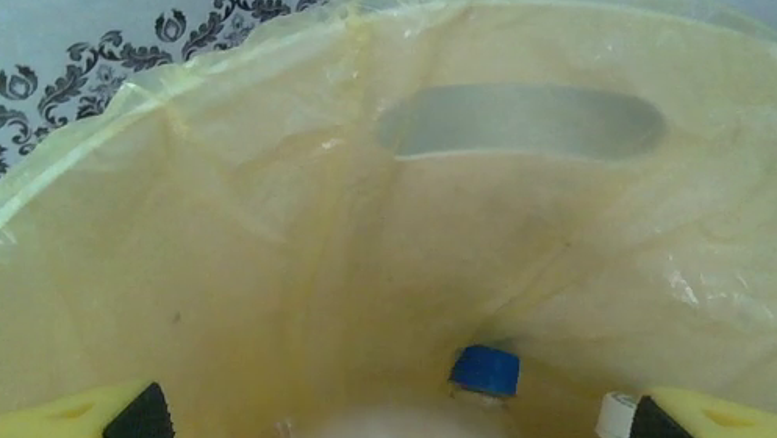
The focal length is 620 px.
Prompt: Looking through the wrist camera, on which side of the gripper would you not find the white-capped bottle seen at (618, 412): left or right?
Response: left

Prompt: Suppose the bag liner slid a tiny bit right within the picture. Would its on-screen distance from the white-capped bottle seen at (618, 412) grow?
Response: no

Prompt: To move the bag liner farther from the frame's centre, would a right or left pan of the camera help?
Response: right

